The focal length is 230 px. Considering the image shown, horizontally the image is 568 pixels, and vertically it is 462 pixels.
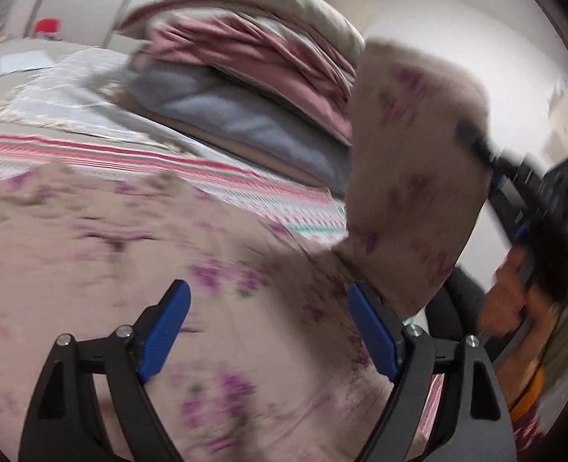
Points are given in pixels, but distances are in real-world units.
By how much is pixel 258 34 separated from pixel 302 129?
0.273 meters

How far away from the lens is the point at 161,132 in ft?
1.232

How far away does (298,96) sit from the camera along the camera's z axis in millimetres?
478

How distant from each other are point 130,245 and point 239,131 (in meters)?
0.379

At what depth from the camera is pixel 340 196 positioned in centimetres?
74.8

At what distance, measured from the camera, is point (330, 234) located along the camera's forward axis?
56.0cm

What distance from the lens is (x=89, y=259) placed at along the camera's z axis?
0.140m

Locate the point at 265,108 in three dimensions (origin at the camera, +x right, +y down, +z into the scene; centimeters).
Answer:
(-4.2, -29.0, 49.8)

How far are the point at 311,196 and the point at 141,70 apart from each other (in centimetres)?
52.9

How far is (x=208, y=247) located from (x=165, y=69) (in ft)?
1.170

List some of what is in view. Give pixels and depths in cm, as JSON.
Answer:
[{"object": "pink flowered cloth", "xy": [126, 249], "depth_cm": 17.3}]

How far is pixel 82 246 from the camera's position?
0.142m

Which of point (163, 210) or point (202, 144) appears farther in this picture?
point (202, 144)

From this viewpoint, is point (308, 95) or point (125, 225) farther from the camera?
point (308, 95)

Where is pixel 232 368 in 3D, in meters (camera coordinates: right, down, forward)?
(-0.037, 0.103, 0.151)

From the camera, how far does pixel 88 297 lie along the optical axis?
12.0cm

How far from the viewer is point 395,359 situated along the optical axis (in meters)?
0.065

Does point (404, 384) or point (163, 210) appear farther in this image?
point (163, 210)
